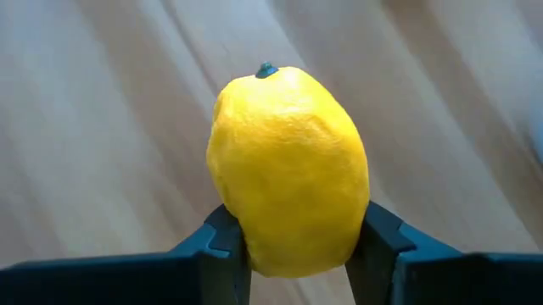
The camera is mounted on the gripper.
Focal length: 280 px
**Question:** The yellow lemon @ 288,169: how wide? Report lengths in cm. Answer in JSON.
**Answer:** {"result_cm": 4.2}

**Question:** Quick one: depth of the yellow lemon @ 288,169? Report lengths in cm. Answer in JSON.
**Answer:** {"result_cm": 7.0}

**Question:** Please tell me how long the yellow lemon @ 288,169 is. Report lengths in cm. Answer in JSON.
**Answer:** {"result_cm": 6.0}

